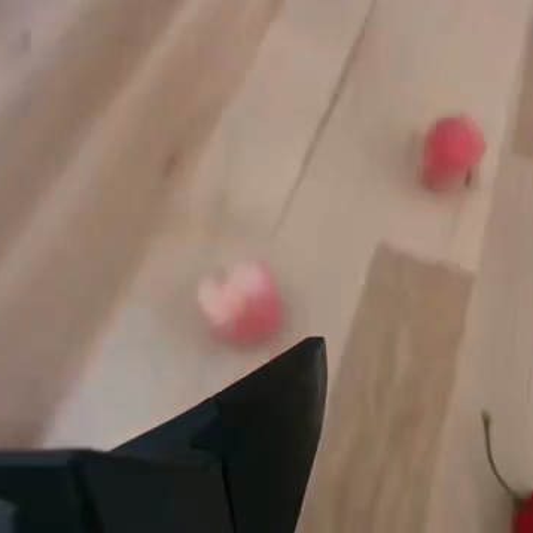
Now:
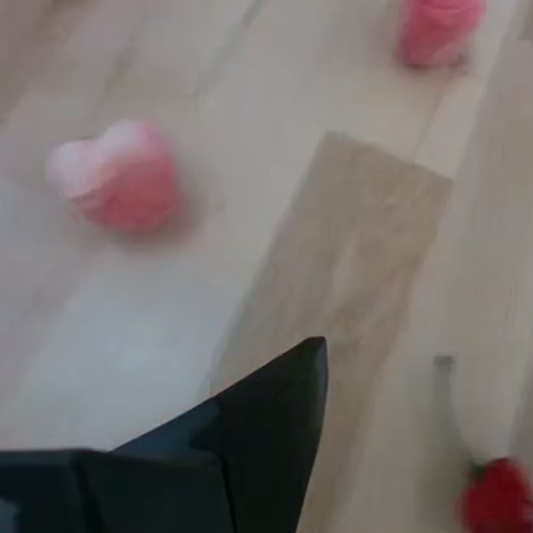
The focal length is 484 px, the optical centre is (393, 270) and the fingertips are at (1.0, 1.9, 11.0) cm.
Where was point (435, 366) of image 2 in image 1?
[482, 423]
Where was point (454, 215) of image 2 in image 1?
[478, 301]
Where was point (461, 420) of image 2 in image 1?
[502, 466]
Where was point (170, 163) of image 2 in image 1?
[276, 292]
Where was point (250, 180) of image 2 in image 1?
[324, 291]
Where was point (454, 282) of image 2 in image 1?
[486, 354]
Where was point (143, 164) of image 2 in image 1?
[259, 295]
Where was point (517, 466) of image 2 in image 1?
out of view
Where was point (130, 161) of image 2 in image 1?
[250, 294]
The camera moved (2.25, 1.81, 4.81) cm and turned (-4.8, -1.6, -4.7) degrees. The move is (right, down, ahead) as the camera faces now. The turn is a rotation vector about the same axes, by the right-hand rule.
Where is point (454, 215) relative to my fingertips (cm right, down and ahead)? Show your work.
In image 1: (478, 301)
Lens distortion: small
With the camera's turn undone = (478, 301) rotated by (4.8, 1.6, 4.7) degrees = (491, 268)
Shift in y = 268 - 215 = 53 px
Pixels from centre = 268 - 270 = -2 px
Depth = (focal length × move down - pixels from centre × move ahead) / shift = (484 × 1.81 - (-2) × 4.81) / 53 = (876.04 - (-9.62)) / 53 = 885.66 / 53 = 16.7 cm
Right of the camera = (x - centre x) × depth / focal length = (454 - 393) × 16.7 / 484 = 2.1 cm
Down from the camera = (y - centre y) × depth / focal length = (215 - 270) × 16.7 / 484 = -1.9 cm
Offset = (right, down, depth) - fingertips = (2.1, -1.9, 16.7) - (1.0, 1.9, 11.0) = (1.1, -3.8, 5.7) cm
Would the fingertips close on that exact spot? no
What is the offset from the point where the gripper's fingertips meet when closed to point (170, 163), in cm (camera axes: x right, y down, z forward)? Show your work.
In image 1: (276, 292)
Lens distortion: small
With the camera's turn undone = (276, 292) rotated by (4.8, 1.6, 4.7) degrees = (290, 242)
Shift in x = 290 - 170 = 120 px
Pixels from centre = 290 - 393 = -103 px
Depth = (focal length × move right - pixels from centre × move ahead) / shift = (484 × 2.25 - (-103) × 4.81) / 120 = (1089 - (-495.43)) / 120 = 1584.43 / 120 = 13.2 cm
Right of the camera = (x - centre x) × depth / focal length = (170 - 393) × 13.2 / 484 = -6.1 cm
Down from the camera = (y - centre y) × depth / focal length = (163 - 270) × 13.2 / 484 = -2.9 cm
Offset = (right, down, depth) - fingertips = (-6.1, -2.9, 13.2) - (1.0, 1.9, 11.0) = (-7.1, -4.8, 2.2) cm
Would the fingertips close on that exact spot? no
